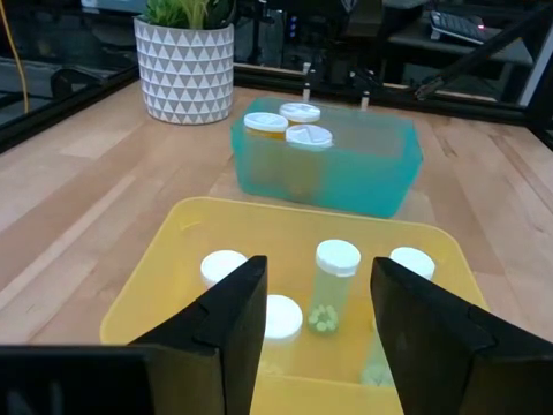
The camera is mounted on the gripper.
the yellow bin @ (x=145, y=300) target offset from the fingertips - Left: 89 mm, down: 61 mm and forward: 81 mm
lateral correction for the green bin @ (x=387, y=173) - Right
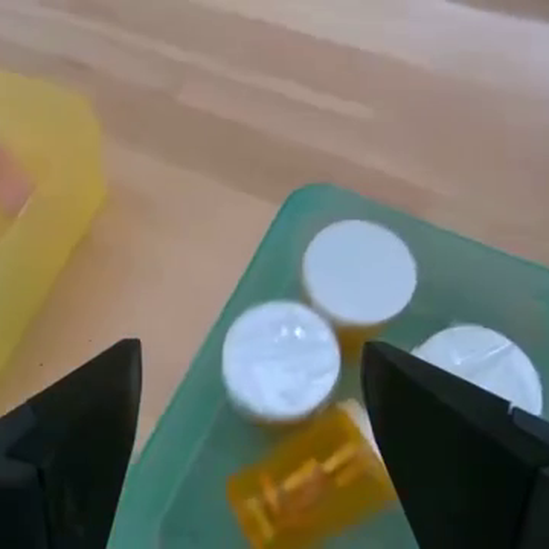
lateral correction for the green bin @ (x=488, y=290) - Right
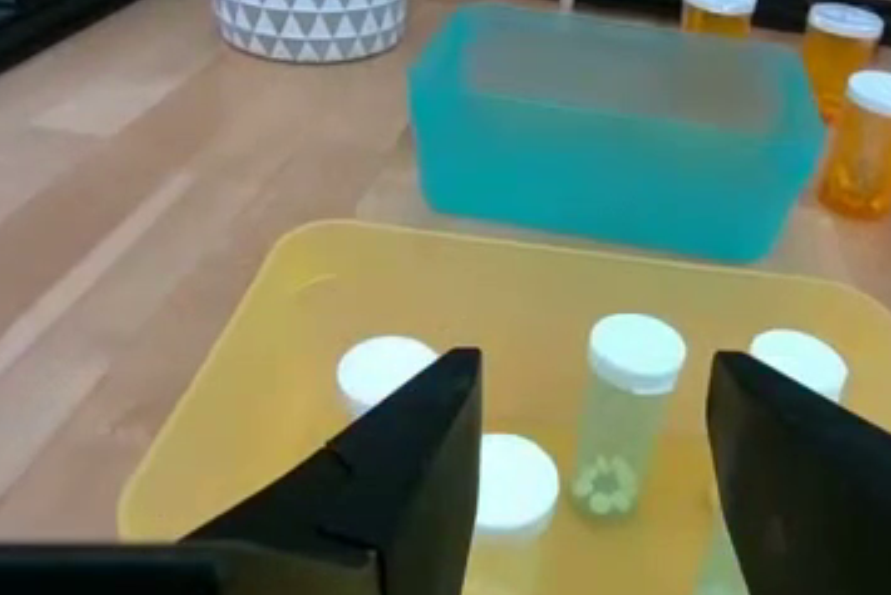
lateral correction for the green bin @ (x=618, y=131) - Right
